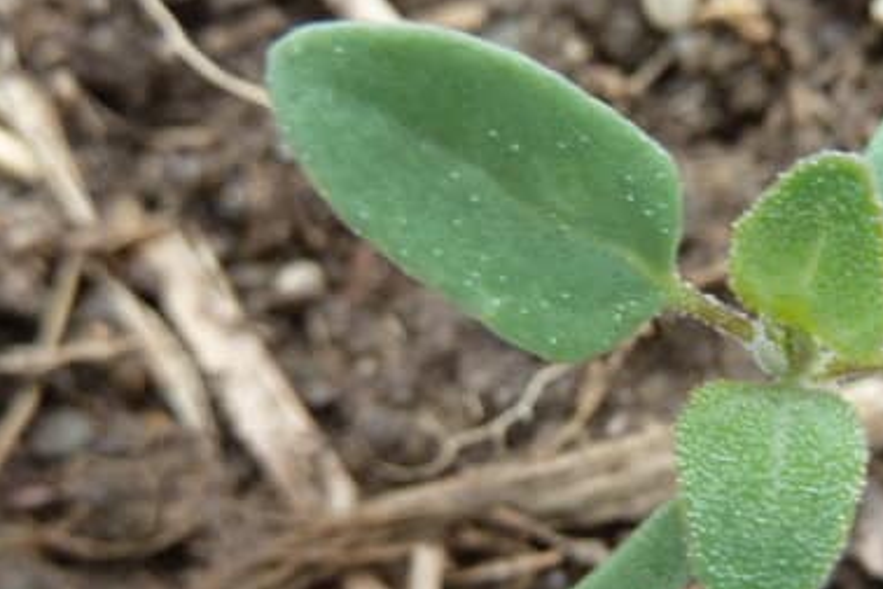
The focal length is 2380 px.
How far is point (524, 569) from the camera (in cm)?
10.4
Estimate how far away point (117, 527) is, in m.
0.103
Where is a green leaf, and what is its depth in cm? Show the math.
Pixel: (482, 178)
Endpoints: (276, 43), (664, 295)
Apparent size = √((664 − 276)² + (295 − 43)²) = 463 px
Real size ≈ 1.7 cm
Distance from the camera = focal length × real size ÷ apparent size = 2380 × 1.7 ÷ 463 = 8.7 cm
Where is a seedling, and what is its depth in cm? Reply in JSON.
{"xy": [809, 321], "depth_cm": 9.0}
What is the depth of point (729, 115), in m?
0.115
